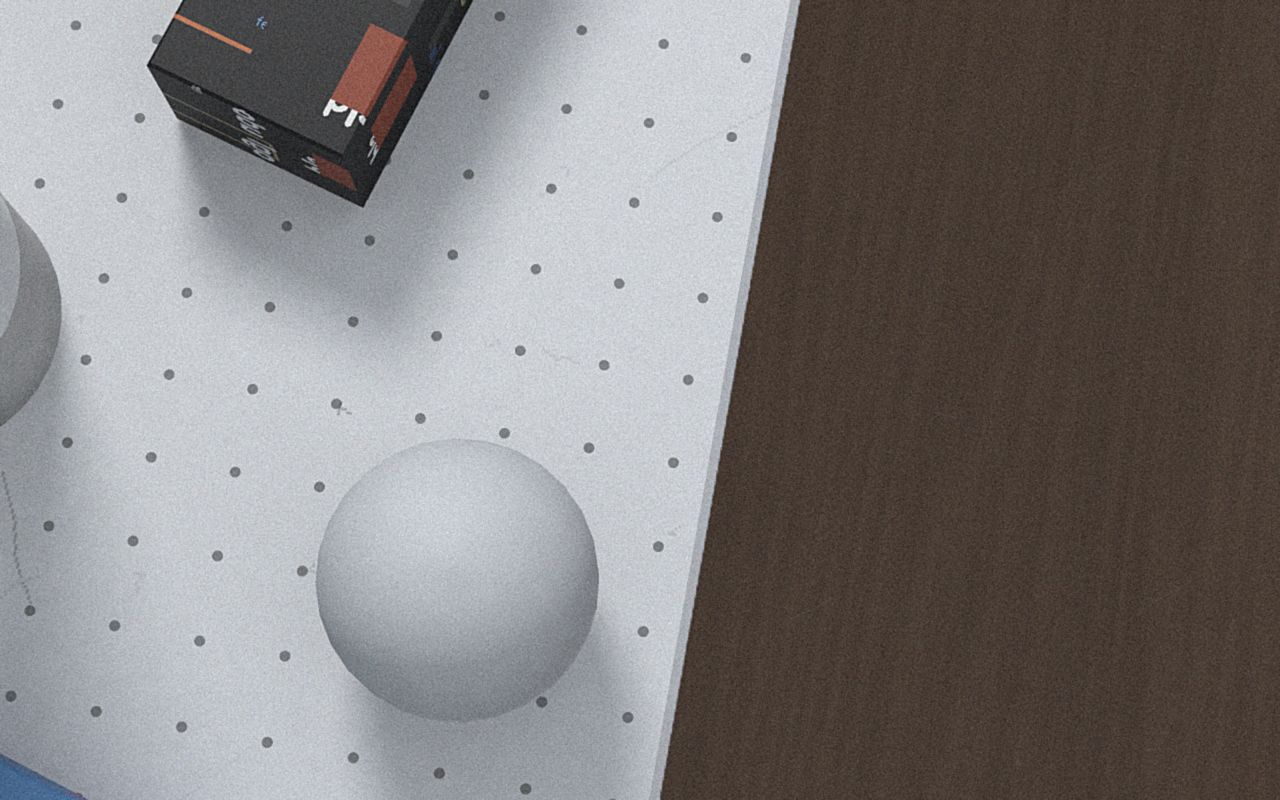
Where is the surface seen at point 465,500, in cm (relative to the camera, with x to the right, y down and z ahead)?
(-3.4, 1.9, 53.1)

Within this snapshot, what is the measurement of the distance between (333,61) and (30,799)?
0.161 m

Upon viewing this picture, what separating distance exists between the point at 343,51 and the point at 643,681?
145 millimetres

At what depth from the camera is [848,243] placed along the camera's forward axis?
4.969 ft

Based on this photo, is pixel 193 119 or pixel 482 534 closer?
pixel 482 534

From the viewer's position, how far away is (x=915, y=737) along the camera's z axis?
57.54 inches

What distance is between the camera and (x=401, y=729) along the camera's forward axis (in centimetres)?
57.6

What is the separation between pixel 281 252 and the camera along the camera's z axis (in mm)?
596

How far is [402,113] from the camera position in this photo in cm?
59.1

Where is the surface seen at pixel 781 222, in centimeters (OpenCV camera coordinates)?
(7.8, -9.8, 151.7)

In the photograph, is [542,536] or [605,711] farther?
[605,711]

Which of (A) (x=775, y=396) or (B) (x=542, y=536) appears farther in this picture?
(A) (x=775, y=396)

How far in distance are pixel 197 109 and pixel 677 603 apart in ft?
0.477

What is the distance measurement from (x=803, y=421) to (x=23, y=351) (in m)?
0.951

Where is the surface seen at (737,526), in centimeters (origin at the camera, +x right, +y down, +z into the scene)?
(5.3, 6.8, 148.4)

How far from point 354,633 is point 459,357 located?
8.1 centimetres

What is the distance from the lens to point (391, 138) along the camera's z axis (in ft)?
1.943

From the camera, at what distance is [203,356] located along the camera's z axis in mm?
592

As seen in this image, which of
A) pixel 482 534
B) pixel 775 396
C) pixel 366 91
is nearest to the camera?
pixel 482 534

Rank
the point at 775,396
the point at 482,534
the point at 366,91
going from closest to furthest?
the point at 482,534 → the point at 366,91 → the point at 775,396

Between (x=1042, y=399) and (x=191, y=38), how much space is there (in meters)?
0.985

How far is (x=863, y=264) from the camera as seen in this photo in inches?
59.54

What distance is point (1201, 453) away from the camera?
1.491 m
